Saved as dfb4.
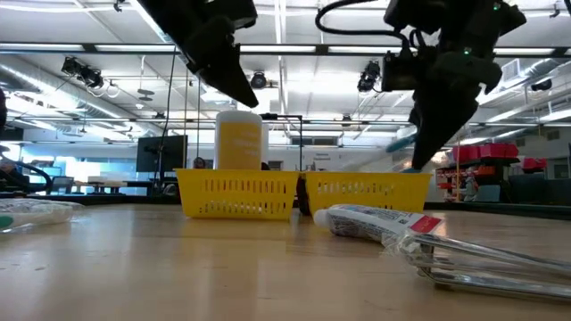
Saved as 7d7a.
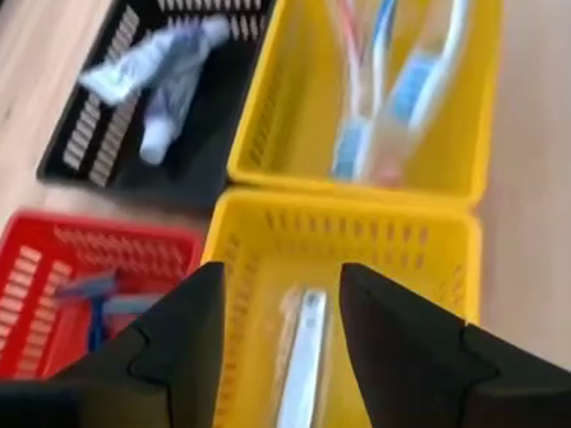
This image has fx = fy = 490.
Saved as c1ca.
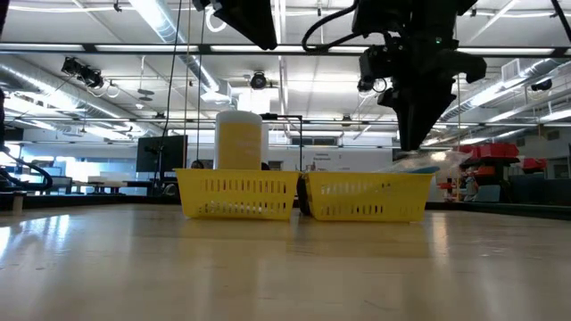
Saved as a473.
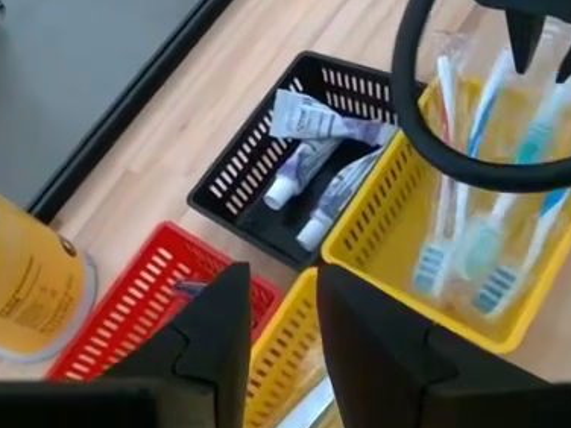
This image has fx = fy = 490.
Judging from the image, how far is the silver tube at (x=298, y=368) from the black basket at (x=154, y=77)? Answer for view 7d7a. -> 7 in
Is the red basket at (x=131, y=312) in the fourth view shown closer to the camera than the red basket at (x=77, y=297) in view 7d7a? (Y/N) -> N
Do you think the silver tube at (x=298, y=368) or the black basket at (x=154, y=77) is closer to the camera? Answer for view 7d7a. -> The silver tube
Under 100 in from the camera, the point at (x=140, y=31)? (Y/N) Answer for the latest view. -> Y
